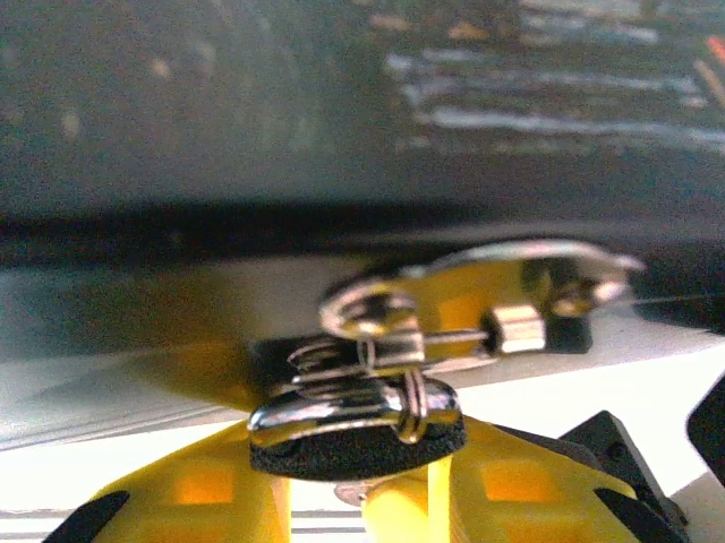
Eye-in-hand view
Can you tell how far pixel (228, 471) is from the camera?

70 millimeters from the camera.

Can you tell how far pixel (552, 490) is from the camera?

64 millimeters from the camera.

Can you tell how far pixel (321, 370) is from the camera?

62 millimeters from the camera.

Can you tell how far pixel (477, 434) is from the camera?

76 millimeters from the camera.

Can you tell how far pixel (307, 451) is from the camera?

64 millimeters from the camera.

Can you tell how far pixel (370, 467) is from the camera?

66 millimeters from the camera.

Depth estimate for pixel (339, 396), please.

Maybe 62 millimeters.

